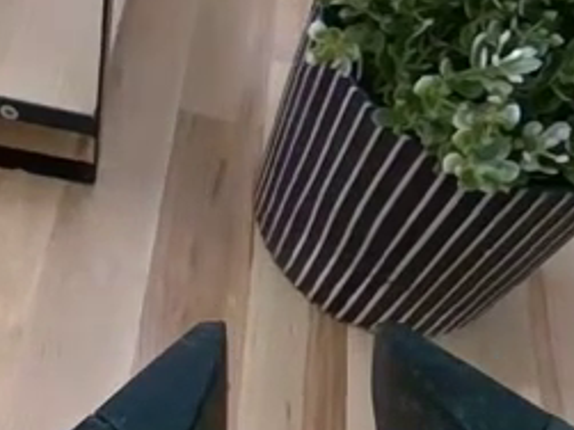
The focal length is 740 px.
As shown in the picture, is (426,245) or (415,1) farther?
(426,245)

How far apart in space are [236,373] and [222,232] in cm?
6.8

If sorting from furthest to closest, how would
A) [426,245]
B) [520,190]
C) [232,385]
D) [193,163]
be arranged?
[193,163], [232,385], [426,245], [520,190]

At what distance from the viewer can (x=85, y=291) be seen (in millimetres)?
302

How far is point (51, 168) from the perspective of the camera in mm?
327

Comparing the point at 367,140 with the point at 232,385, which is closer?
the point at 367,140

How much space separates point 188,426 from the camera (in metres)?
0.071

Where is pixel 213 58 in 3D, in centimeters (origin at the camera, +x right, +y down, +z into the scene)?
(-4.0, -8.4, 39.7)

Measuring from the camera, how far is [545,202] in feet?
0.781

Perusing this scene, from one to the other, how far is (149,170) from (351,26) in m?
0.147

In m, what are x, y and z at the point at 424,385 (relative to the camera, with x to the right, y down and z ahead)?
(0.015, 0.019, 0.083)

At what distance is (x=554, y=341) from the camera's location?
348mm

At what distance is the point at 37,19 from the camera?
319mm

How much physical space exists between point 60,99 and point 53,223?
0.055 meters

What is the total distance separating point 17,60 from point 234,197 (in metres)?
0.114

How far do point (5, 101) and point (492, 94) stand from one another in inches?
7.56

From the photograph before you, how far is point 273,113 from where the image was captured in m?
0.386

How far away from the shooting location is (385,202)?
0.258 metres

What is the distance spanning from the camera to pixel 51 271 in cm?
30.3

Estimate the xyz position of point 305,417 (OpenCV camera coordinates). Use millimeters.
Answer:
(7, 81, 296)

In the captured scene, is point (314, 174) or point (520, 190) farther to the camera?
point (314, 174)

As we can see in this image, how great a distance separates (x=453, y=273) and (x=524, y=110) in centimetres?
8.8

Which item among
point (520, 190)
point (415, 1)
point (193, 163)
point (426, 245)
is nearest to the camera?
point (415, 1)
